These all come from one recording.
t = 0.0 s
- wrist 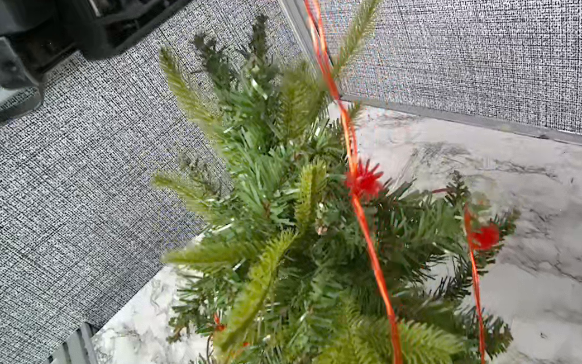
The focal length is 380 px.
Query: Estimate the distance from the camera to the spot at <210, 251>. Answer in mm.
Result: Looks like 204mm.
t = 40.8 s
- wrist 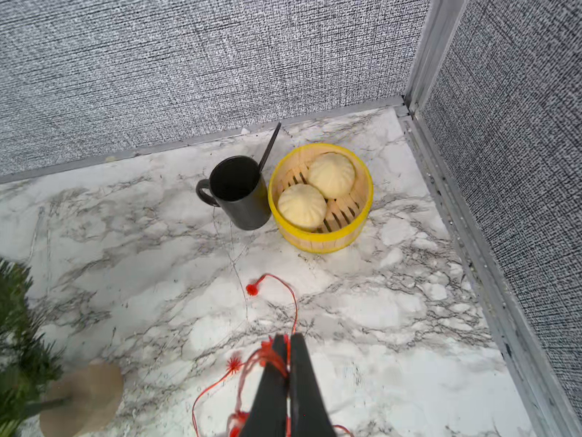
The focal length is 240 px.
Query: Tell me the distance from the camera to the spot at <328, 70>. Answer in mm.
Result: Depth: 436mm.
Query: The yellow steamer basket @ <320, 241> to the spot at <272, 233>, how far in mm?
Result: approx 106mm
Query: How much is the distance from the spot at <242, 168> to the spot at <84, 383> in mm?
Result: They're about 341mm apart.
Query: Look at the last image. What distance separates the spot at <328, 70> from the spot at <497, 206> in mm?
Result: 358mm
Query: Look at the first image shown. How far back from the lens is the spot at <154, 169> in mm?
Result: Roughly 850mm from the viewpoint.
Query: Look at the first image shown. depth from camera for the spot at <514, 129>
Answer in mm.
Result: It's 594mm away.
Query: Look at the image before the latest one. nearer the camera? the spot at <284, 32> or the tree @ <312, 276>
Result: The tree @ <312, 276> is closer.
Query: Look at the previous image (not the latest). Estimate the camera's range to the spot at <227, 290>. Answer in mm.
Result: Around 221mm.
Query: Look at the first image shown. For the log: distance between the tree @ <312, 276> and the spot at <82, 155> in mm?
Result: About 694mm.
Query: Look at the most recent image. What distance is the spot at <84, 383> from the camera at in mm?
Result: Close to 316mm.
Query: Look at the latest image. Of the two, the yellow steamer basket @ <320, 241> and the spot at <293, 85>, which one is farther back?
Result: It would be the spot at <293, 85>.
